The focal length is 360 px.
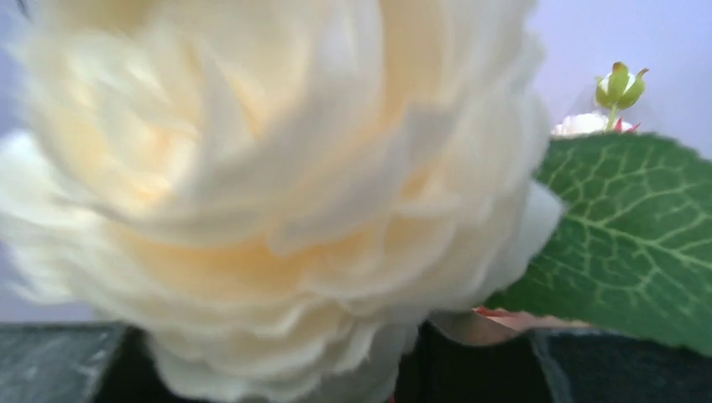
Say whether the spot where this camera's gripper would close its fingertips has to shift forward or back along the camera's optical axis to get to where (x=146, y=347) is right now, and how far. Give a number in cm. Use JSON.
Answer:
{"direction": "back", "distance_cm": 11.2}

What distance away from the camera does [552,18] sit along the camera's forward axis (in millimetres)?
267

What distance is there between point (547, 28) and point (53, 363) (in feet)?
1.08

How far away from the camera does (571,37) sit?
26.6 cm

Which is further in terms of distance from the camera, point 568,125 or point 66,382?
point 568,125

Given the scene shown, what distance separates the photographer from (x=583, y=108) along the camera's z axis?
0.907 feet

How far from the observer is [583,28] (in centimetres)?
26.0

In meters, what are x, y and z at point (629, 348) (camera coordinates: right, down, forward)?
(0.025, 0.013, 0.033)

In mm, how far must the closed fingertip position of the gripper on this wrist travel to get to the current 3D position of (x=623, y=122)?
225

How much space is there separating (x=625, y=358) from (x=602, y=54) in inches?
11.92

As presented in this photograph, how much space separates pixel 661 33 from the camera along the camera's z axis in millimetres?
243

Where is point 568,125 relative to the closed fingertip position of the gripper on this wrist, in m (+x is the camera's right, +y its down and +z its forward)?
(0.161, -0.079, 0.118)

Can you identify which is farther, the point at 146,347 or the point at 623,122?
the point at 623,122

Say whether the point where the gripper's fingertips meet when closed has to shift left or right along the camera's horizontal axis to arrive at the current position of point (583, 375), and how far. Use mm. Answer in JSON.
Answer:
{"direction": "right", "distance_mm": 23}

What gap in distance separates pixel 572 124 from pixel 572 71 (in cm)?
4.5

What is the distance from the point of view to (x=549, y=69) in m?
0.28

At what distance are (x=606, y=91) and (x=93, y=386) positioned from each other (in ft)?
1.00

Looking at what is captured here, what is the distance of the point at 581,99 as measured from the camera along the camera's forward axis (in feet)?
0.91

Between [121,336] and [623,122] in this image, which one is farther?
[623,122]

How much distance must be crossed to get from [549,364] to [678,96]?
0.32m

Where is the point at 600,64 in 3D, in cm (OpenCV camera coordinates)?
(18.0, -10.3, 26.4)

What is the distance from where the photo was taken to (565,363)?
1.24 inches

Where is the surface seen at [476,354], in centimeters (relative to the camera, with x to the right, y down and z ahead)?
(1.5, 1.8, 4.4)

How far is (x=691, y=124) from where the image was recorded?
255mm
